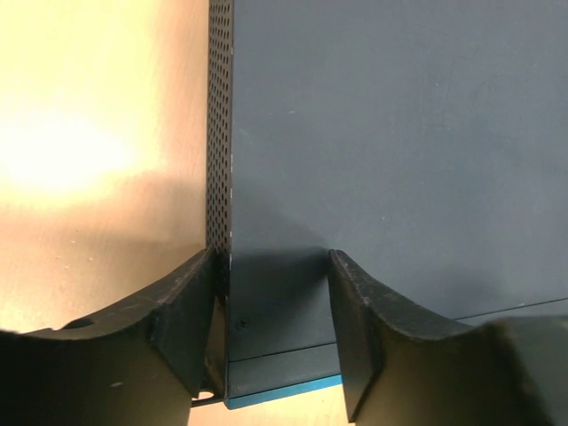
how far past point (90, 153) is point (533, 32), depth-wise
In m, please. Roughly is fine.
Close to 0.06 m.
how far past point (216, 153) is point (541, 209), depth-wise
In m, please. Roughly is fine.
Close to 0.07 m.
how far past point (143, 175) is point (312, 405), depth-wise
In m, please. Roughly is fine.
Close to 0.04 m.
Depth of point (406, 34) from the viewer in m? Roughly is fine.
Looks like 0.17 m.
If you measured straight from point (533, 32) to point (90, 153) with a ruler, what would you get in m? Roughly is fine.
My estimate is 0.25 m.
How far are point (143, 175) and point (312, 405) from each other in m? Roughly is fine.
My estimate is 0.16 m.
